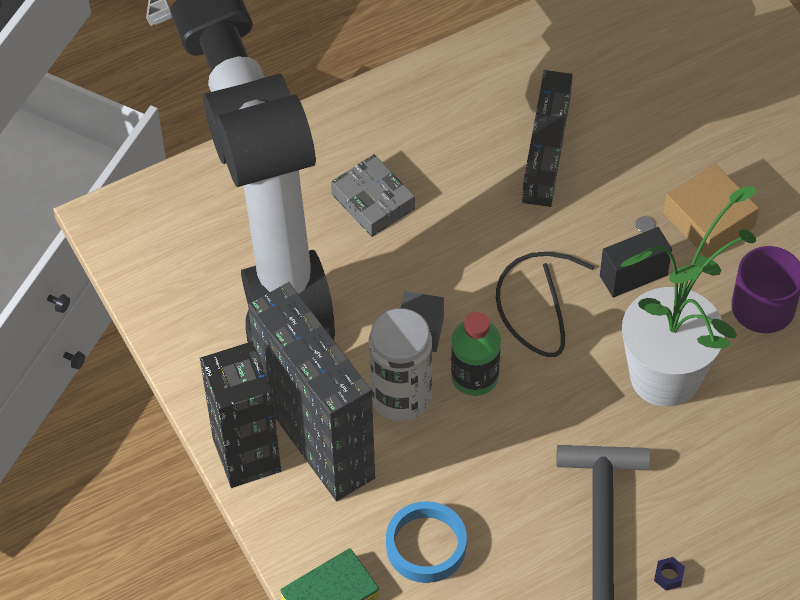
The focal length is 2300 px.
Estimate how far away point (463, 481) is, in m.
2.771
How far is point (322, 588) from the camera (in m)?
2.671
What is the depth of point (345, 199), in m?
2.963
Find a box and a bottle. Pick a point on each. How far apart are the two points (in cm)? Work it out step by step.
Box: at (373, 195), depth ≈ 295.8 cm
Bottle: at (475, 355), depth ≈ 275.9 cm
Gap in the image plane ≈ 23.6 cm
Depth gap = 295.8 − 275.9 = 19.9 cm
Straight-line distance = √(gap in the image plane² + depth gap²) = √(23.6² + 19.9²) = 30.9 cm
